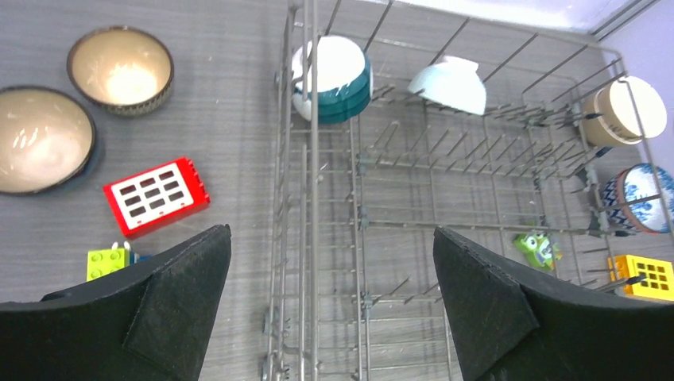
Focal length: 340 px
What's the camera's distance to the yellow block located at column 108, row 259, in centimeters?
33.5 centimeters
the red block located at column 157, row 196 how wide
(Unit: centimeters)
6.8 centimeters
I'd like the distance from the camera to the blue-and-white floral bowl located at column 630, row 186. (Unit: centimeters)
57.0 centimeters
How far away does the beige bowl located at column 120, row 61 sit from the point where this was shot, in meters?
0.436 meters
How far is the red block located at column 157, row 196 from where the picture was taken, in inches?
15.6 inches
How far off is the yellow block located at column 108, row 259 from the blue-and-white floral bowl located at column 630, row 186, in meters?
0.759 meters
